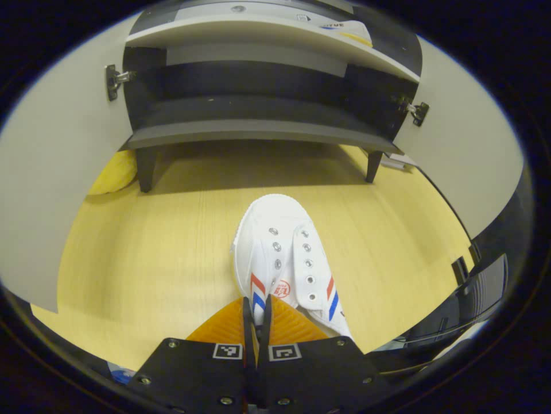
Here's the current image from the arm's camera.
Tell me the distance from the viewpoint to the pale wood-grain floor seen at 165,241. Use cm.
19.1cm.

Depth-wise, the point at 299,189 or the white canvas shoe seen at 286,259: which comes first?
The white canvas shoe seen at 286,259.

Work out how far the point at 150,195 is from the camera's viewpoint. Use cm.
23.1cm.

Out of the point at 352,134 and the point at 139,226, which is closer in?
The point at 139,226.

